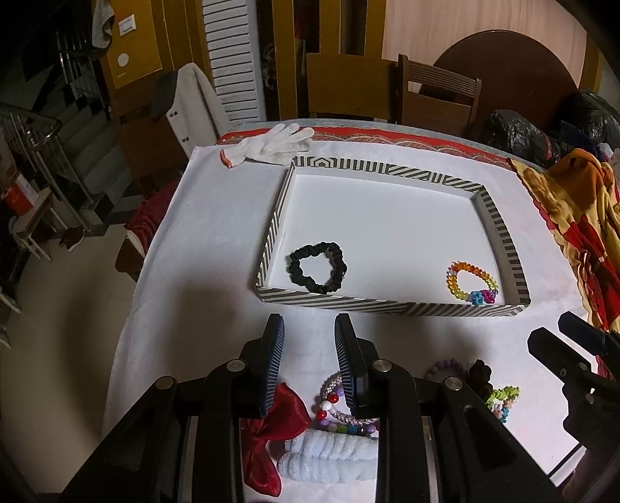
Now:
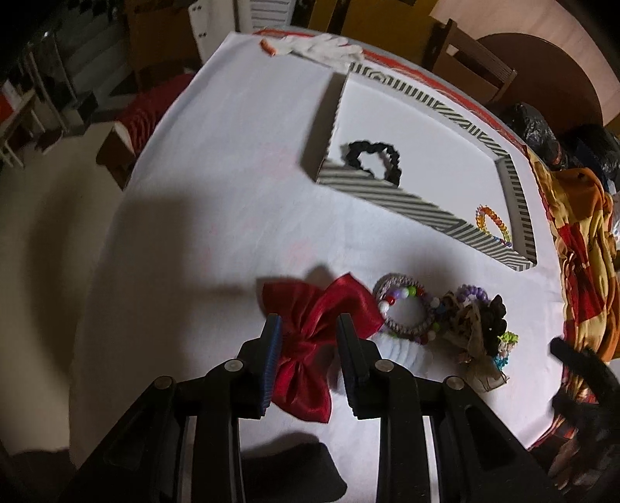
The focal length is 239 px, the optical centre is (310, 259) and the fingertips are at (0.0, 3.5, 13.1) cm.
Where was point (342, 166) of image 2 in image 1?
[272, 289]
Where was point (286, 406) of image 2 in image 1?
[246, 481]
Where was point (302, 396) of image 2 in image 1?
[255, 474]
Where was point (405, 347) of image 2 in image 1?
[340, 443]
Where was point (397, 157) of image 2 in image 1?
[340, 253]
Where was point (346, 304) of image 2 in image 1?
[281, 409]
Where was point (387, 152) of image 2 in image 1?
[330, 250]
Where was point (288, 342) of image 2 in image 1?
[244, 436]
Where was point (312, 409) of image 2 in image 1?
[262, 484]
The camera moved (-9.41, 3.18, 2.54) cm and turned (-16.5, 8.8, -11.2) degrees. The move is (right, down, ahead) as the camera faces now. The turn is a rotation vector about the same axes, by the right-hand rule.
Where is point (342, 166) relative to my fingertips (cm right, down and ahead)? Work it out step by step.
Match in image 1: (272, 289)
Lens distortion: small
Corrected for the turn = (272, 289) rotated by (16.5, -8.8, 11.2) degrees = (234, 208)
Disparity in x = 234 - 342 = -108 px
Pixels from centre = 234 - 310 = -76 px
Depth = (focal length * move right - pixels from centre * move ahead) / disparity = (239 * (-9.41) - (-76) * 2.54) / (-108) = (-2248.99 - (-193.04)) / (-108) = -2055.95 / (-108) = 19.0 cm
Right of the camera: about 2.7 cm
Down from the camera: about -8.0 cm
Offset = (right, down, depth) - fingertips = (2.7, -8.0, 19.0) - (0.0, 3.5, 13.1) = (2.7, -11.5, 5.9) cm
Between the fingers? no
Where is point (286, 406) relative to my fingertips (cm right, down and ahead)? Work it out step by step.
Match in image 1: (246, 481)
Lens distortion: too large to triangulate
Estimated depth: about 14.1 cm
Right of the camera: about -1.7 cm
Down from the camera: about 10.1 cm
Offset = (right, down, depth) - fingertips = (-1.7, 10.1, 14.1) - (0.0, 3.5, 13.1) = (-1.7, 6.6, 1.0) cm
Between the fingers? no
